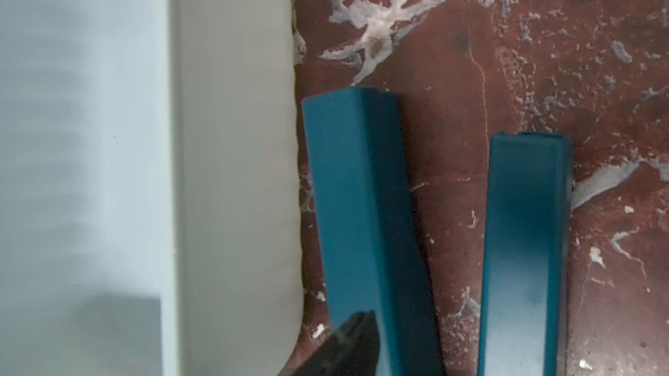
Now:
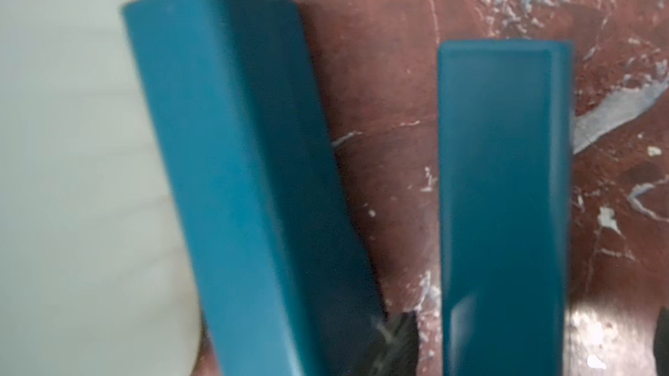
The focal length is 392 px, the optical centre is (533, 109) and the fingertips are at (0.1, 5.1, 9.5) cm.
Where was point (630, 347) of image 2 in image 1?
[610, 353]
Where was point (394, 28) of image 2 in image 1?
[457, 114]
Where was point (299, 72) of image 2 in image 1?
[395, 142]
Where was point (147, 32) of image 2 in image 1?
[315, 119]
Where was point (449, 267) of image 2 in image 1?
[487, 288]
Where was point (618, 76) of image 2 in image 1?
[605, 156]
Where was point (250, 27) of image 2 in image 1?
[376, 118]
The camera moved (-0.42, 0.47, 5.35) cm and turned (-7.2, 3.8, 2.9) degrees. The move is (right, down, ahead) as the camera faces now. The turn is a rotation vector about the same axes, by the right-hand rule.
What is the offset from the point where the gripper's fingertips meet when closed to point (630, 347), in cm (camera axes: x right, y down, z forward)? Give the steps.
Same point in image 1: (610, 353)
Lens distortion: small, but non-square pixels can throw off triangulation
Depth by eye ≈ 11.2 cm
Right of the camera ≈ 2.8 cm
Down from the camera ≈ 6.4 cm
Offset = (right, down, depth) − fingertips = (2.8, 6.4, 11.2) − (0.1, 5.1, 9.5) = (2.7, 1.3, 1.7) cm
Is that point where the fingertips would close? no
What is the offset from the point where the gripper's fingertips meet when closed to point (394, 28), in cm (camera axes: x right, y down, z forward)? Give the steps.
Same point in image 1: (457, 114)
Lens distortion: small, but non-square pixels can throw off triangulation
Depth by eye ≈ 11.4 cm
Right of the camera ≈ -4.1 cm
Down from the camera ≈ -2.2 cm
Offset = (right, down, depth) − fingertips = (-4.1, -2.2, 11.4) − (0.1, 5.1, 9.5) = (-4.2, -7.3, 1.9) cm
Is that point where the fingertips would close? no
